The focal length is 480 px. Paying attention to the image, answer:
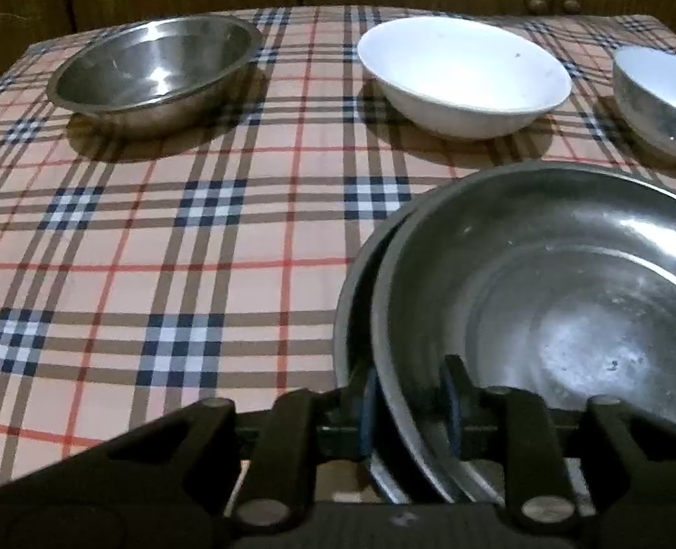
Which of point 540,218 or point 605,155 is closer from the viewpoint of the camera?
point 540,218

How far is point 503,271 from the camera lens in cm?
19.8

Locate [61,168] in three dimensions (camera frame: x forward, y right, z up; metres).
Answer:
(0.305, -0.203, 0.073)

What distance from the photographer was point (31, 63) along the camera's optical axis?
0.43 meters

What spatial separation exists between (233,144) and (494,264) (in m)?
0.20

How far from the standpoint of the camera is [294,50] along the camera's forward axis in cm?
41.0

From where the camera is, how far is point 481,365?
17.4cm

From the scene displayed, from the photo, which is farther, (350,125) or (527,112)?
(350,125)

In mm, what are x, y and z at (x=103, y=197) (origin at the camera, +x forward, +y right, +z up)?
(284, -153, 48)

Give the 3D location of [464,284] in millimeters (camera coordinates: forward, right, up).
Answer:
(190, 51, -4)

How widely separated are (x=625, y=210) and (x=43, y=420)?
0.987 feet

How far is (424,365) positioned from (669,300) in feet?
0.43

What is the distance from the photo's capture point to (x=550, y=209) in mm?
210

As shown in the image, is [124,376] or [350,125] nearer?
[124,376]

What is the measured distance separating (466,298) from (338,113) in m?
0.20

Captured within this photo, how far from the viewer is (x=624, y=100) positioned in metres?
0.30

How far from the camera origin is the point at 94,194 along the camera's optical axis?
28.6 cm

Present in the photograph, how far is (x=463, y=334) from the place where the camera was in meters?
0.18

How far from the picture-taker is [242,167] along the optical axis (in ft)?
0.98

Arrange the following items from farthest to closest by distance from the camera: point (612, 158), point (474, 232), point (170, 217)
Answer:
1. point (612, 158)
2. point (170, 217)
3. point (474, 232)

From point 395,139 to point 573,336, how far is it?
7.36 inches

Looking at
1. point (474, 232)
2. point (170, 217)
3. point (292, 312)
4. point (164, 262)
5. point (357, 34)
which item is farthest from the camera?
point (357, 34)

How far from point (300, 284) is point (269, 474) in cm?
16.8
